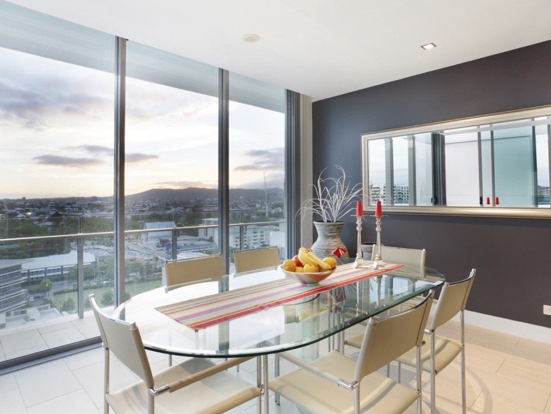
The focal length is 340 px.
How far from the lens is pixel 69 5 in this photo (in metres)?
2.50

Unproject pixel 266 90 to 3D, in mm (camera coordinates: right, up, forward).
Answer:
(-121, 1519, 4498)

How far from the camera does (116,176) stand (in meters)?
3.16

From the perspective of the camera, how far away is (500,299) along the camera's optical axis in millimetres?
3380

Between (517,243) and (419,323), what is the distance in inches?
101

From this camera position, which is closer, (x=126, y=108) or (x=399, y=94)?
(x=126, y=108)

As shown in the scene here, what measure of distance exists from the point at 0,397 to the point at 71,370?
453 millimetres

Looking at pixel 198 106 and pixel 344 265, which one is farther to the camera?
pixel 198 106

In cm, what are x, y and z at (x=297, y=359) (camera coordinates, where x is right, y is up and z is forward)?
(10, -68, 152)

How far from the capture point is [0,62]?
264 cm

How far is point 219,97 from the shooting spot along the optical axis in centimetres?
394

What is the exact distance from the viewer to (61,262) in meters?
2.98

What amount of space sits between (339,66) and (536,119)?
6.29 ft

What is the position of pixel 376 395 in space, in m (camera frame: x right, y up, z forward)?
(0.44, -0.81, 1.46)

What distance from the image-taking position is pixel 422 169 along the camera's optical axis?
3.91 metres

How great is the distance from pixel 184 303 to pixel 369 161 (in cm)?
330

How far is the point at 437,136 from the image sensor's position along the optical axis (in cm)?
379

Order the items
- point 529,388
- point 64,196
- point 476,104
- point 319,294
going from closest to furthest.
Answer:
point 319,294 → point 529,388 → point 64,196 → point 476,104

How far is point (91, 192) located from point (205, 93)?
163cm

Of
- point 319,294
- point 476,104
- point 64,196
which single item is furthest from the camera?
point 476,104

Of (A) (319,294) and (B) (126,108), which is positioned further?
(B) (126,108)

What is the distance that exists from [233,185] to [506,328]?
10.5ft

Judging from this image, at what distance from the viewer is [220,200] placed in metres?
3.95
